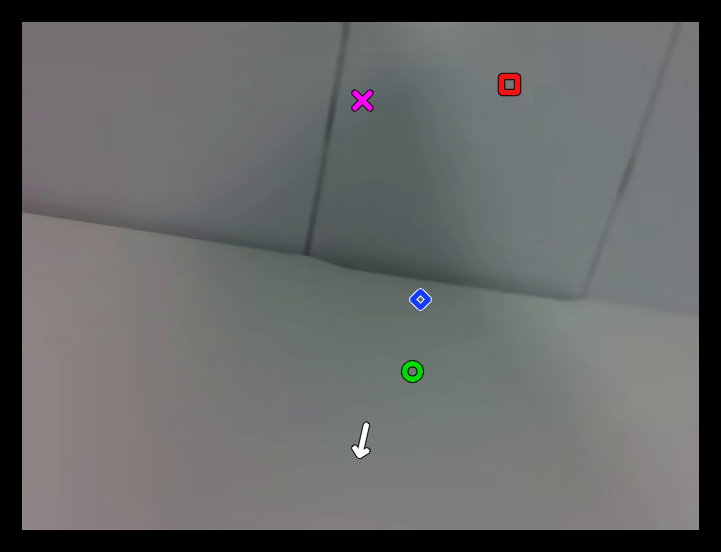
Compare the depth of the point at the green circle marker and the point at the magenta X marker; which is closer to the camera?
point at the green circle marker
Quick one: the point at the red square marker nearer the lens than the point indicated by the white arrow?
No.
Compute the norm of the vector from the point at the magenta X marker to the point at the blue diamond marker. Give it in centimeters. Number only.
25
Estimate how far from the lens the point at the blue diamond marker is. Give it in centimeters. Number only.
77
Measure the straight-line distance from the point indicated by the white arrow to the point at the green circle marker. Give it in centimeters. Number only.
15
